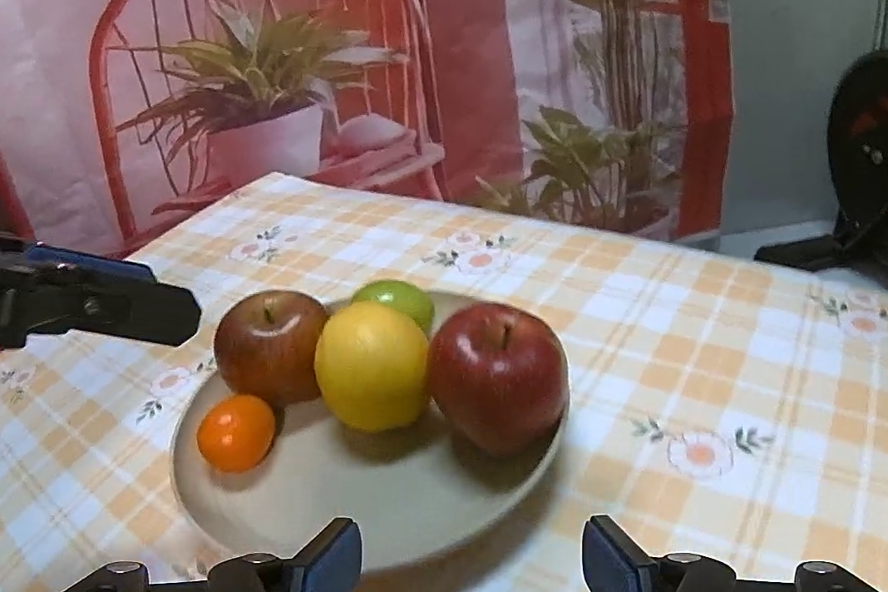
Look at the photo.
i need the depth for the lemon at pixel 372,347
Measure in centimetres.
27.6 cm
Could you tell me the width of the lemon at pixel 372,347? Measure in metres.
0.053 m
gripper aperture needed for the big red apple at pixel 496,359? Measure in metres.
0.058 m
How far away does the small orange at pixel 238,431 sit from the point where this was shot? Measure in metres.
0.282 m
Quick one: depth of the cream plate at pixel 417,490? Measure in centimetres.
27.4 cm
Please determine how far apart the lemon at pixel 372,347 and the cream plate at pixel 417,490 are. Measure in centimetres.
6.7 cm
